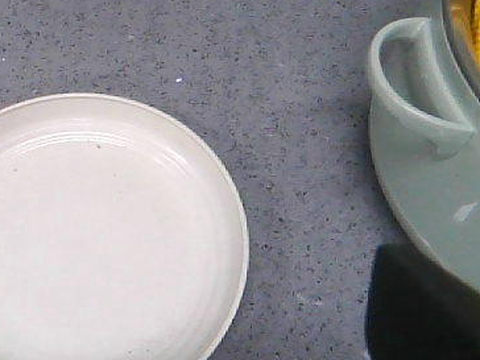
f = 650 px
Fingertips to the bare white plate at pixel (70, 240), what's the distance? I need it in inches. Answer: 10.5 inches
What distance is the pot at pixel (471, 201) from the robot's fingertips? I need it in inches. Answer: 9.6 inches
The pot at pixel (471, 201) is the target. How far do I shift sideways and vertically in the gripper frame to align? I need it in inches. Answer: 5.9 inches right and 2.9 inches down
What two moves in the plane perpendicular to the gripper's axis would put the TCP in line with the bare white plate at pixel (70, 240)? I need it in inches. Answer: 1.9 inches left and 5.0 inches down
